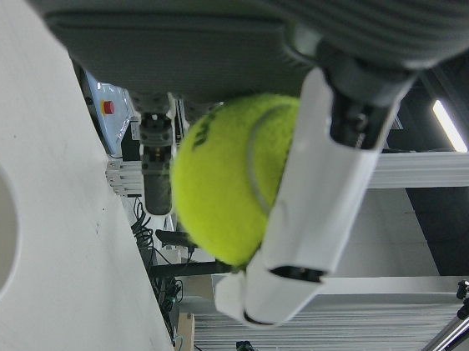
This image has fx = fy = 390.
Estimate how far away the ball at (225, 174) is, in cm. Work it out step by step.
True span ≈ 4.5 cm
Endpoints: (202, 248), (250, 96)
Apparent span = √((250 - 202)² + (248 - 96)²) = 159 px
Distance = focal length × true span / apparent span = 390 × 4.5 / 159 = 11.0 cm
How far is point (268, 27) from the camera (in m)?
0.08
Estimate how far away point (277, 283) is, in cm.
9.7
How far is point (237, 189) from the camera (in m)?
0.10
